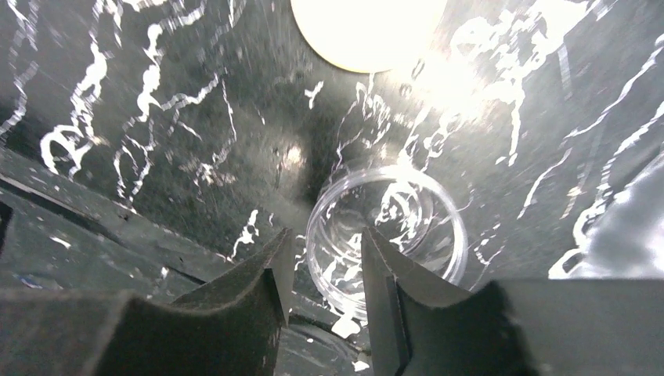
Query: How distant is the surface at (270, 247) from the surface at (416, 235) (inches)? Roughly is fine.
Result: About 6 inches, straight-line.
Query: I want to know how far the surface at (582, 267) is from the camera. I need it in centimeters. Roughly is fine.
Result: Maybe 24 centimeters.
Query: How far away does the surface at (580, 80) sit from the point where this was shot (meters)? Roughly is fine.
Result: Around 0.20 meters.
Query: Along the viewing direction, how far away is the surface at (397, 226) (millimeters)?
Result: Somewhere near 235 millimeters.
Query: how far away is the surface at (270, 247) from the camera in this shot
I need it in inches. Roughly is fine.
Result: It's roughly 5 inches from the lens.
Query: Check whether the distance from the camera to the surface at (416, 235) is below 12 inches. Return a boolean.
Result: True
